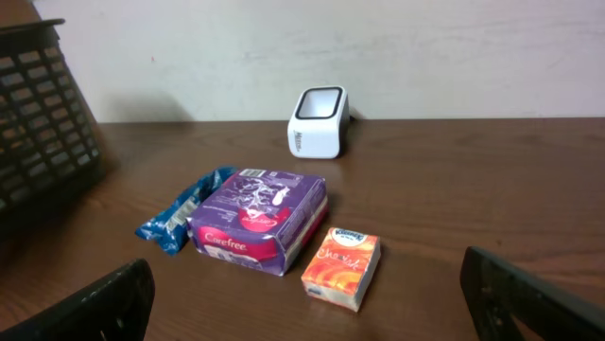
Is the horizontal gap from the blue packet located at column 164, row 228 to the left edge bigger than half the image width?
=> no
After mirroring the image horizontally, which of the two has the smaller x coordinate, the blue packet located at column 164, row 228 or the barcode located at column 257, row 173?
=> the barcode
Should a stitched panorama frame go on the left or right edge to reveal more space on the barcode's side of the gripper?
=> left
